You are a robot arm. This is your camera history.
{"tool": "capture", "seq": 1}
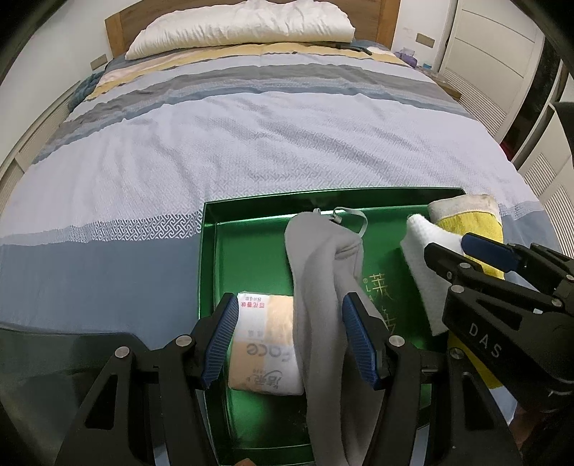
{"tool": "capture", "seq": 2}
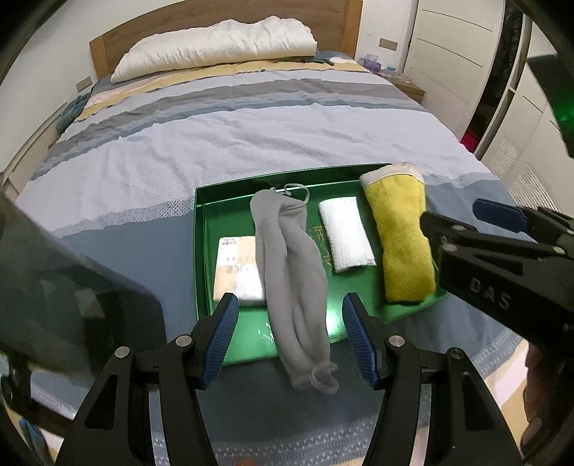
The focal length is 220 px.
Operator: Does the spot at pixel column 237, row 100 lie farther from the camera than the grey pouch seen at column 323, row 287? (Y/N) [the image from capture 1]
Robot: Y
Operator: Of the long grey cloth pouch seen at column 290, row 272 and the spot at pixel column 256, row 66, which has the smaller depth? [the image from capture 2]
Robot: the long grey cloth pouch seen at column 290, row 272
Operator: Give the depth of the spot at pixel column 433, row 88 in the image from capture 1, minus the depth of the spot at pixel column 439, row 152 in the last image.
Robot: 8.5 centimeters
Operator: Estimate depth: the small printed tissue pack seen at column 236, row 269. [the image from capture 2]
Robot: ~21.3 centimeters
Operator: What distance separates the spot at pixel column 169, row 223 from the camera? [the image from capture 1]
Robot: ~20.7 centimeters
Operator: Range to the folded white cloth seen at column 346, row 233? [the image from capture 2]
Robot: ~24.5 centimeters
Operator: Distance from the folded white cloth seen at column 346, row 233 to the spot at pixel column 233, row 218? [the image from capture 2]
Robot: ~14.2 centimeters
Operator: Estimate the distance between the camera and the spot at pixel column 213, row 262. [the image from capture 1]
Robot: ~18.6 centimeters
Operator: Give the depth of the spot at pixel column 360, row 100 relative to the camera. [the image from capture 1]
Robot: ~36.0 centimeters
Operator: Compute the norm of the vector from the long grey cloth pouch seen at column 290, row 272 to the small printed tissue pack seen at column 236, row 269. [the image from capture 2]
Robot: ~5.5 centimeters
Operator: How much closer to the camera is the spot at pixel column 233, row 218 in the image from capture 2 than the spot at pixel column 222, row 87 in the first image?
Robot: 10.4 centimeters
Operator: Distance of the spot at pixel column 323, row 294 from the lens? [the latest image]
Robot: ~18.7 centimeters
